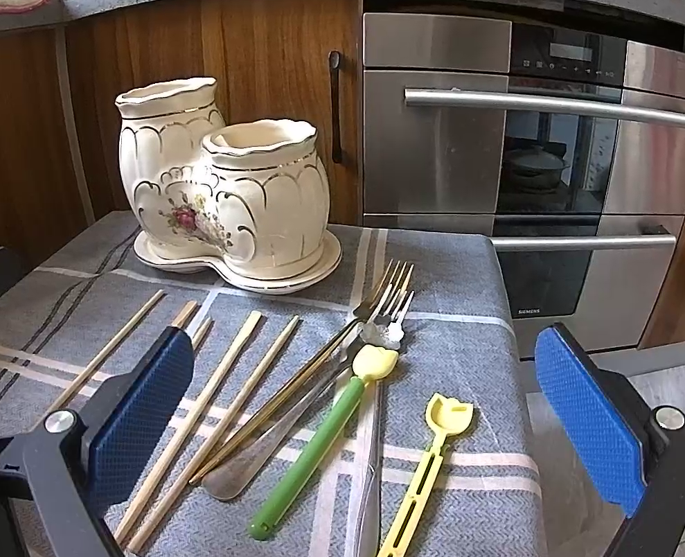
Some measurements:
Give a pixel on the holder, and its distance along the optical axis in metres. (226, 182), 0.27 m
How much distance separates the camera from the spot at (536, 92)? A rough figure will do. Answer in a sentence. The camera sees the spot at (536, 92) at a depth of 0.51 m.
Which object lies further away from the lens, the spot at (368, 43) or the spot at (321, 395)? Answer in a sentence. Between the spot at (368, 43) and the spot at (321, 395), the one lying at greater depth is the spot at (368, 43).
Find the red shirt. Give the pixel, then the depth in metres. I can't tell, because I don't see any red shirt.
